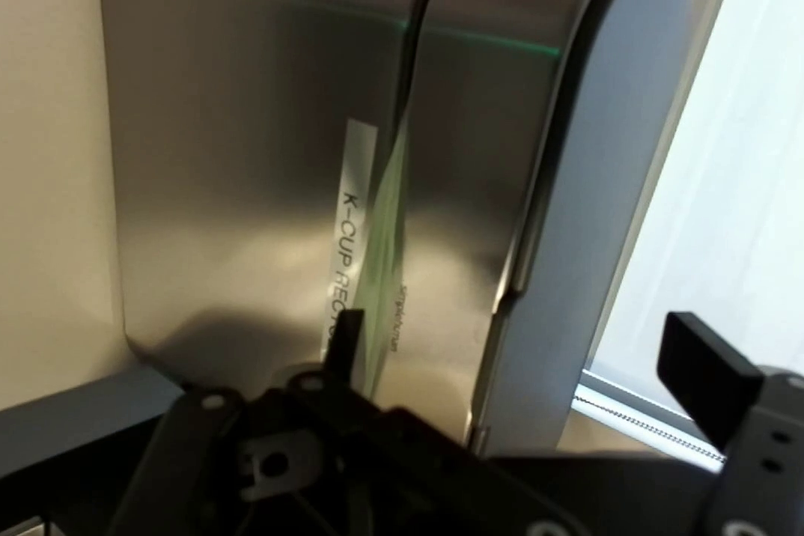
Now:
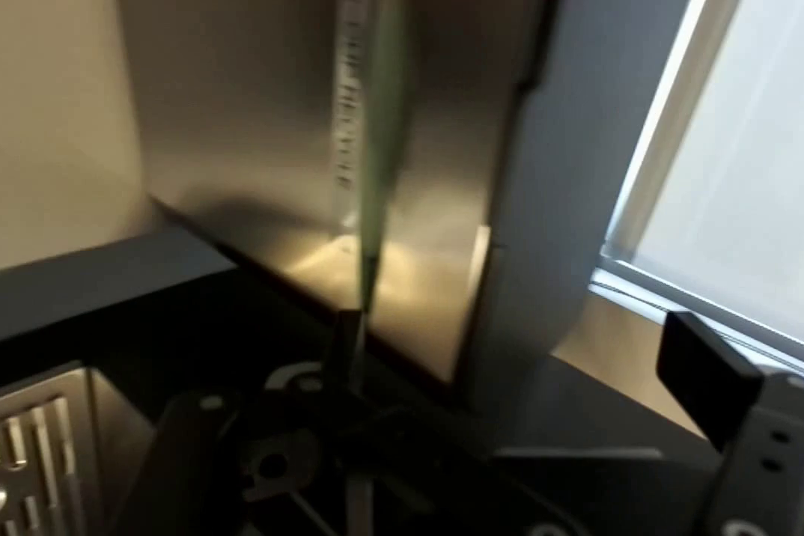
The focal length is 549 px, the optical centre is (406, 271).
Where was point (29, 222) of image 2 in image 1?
[1, 372]
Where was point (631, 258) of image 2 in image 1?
[591, 366]
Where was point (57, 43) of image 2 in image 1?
[51, 201]
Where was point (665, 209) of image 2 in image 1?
[618, 318]
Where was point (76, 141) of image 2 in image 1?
[59, 289]
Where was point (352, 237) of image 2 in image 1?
hidden
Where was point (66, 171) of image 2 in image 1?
[45, 318]
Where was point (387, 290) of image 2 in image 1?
hidden
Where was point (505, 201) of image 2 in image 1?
[495, 376]
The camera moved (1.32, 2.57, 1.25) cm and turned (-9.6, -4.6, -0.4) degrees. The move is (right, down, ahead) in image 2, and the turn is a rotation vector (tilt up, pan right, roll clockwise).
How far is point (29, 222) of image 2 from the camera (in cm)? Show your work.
Match in image 1: (1, 372)
Lens distortion: small
With the camera's turn undone = (1, 372) rotated by (9.6, 4.6, 0.4) degrees = (71, 274)
Disparity in y = 274 − 222 = 52 px
Pixels from centre = 274 − 271 = 3 px
Depth = (focal length × move down − pixels from centre × move ahead) / disparity = (549 × 2.57 − 3 × 1.25) / 52 = (1410.93 − 3.75) / 52 = 1407.18 / 52 = 27.1 cm
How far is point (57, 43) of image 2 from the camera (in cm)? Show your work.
Match in image 1: (51, 201)
Lens distortion: small
With the camera's turn undone = (51, 201) rotated by (9.6, 4.6, 0.4) degrees = (100, 108)
Disparity in y = 108 − 43 = 65 px
Pixels from centre = 108 − 271 = -163 px
Depth = (focal length × move down − pixels from centre × move ahead) / disparity = (549 × 2.57 − (-163) × 1.25) / 65 = (1410.93 − (-203.75)) / 65 = 1614.68 / 65 = 24.8 cm
